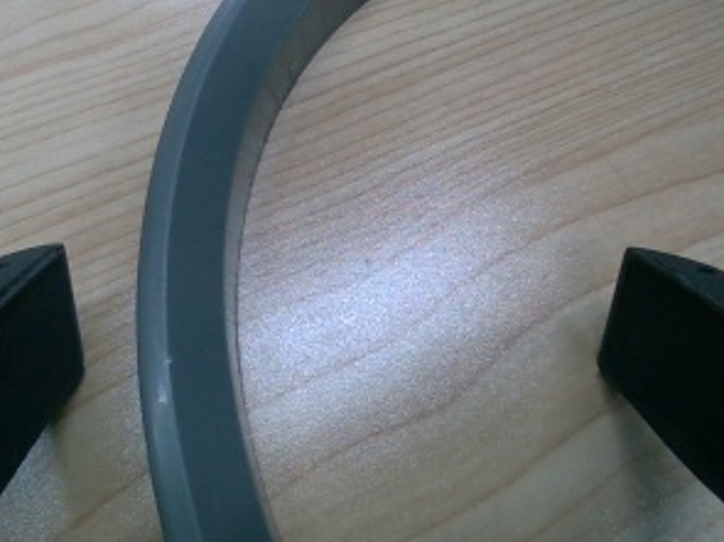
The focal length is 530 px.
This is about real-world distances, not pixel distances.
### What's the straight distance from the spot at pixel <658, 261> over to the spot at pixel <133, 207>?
4 inches

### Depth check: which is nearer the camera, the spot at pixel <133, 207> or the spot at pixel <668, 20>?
the spot at pixel <133, 207>

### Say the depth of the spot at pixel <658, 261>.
3 inches

